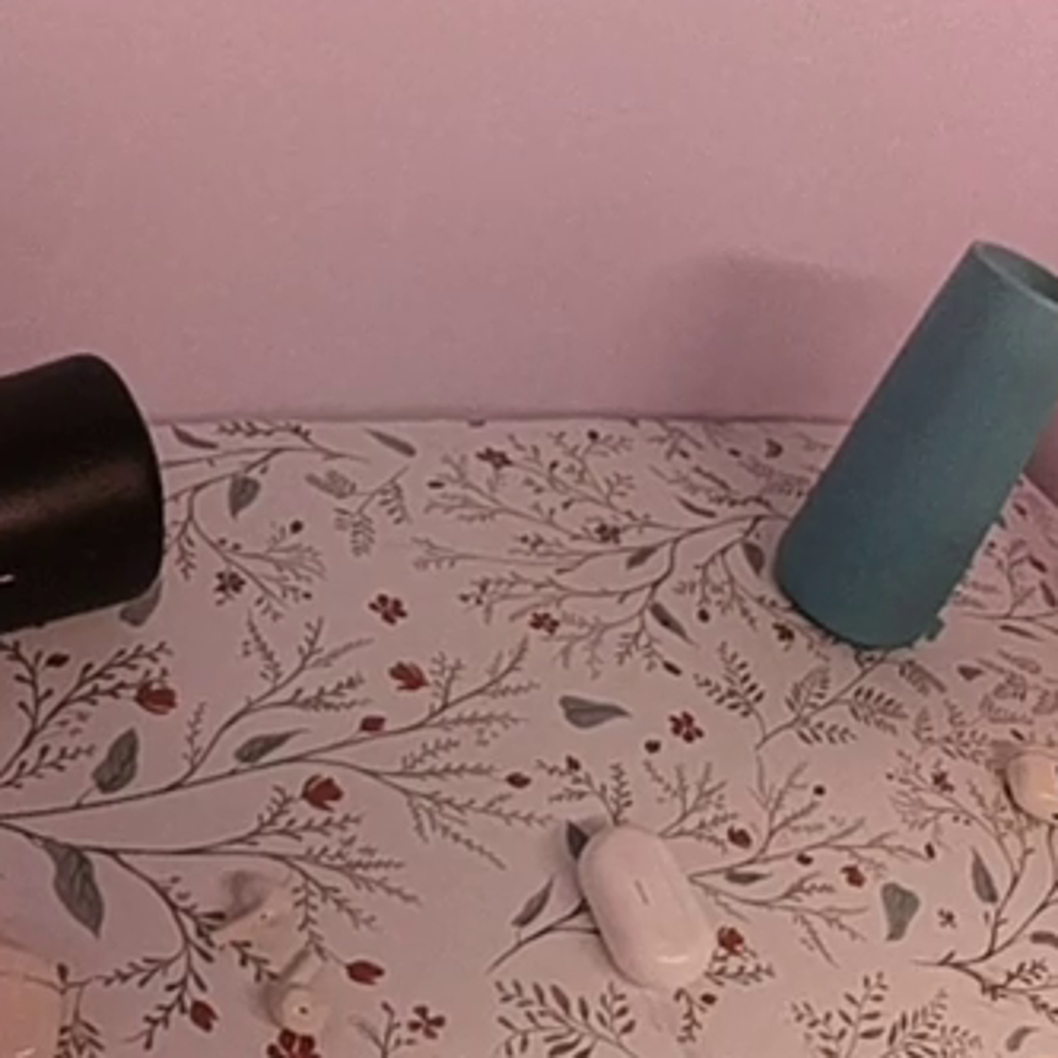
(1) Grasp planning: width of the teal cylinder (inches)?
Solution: 3.3
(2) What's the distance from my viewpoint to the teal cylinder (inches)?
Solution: 21.0
